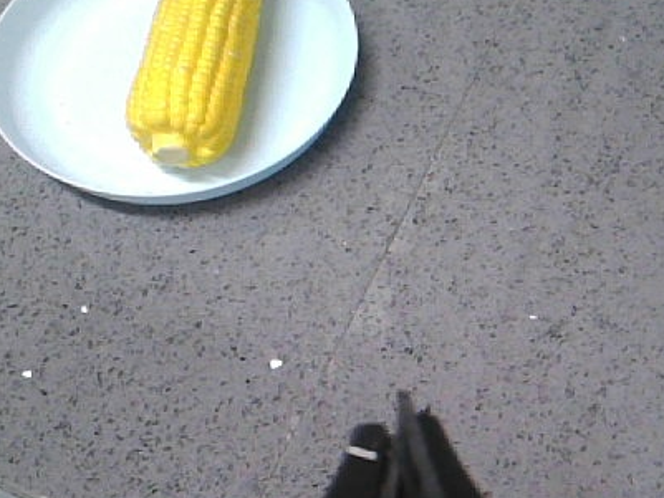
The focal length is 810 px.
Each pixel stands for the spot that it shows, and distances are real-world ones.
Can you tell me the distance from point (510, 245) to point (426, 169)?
0.058 meters

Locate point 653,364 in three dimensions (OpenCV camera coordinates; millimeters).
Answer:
(136, 49, 338)

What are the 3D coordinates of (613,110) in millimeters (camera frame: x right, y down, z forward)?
(144, -71, 411)

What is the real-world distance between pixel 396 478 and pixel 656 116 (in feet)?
1.189

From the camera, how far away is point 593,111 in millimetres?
411

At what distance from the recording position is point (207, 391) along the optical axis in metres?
0.343

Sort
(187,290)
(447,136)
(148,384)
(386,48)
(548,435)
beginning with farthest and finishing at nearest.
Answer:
(386,48) → (447,136) → (187,290) → (148,384) → (548,435)

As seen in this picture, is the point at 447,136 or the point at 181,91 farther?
the point at 447,136

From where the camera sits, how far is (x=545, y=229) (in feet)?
1.233

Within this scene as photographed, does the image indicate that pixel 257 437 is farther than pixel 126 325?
No

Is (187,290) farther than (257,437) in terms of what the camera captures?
Yes

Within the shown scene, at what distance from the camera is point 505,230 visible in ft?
1.234

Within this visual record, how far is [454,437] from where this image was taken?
32.7 cm

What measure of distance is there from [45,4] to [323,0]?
0.483ft

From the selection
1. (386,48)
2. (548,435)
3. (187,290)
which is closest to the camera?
(548,435)

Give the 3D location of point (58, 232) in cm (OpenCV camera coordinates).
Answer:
(-12.6, -0.8, 38.7)

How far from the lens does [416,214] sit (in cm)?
38.4

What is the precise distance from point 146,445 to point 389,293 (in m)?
0.120

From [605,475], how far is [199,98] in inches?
9.16

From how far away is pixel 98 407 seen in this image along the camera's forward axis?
0.342 meters

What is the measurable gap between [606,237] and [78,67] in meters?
0.281

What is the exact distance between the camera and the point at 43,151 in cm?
40.3

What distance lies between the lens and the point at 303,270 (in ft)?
1.216
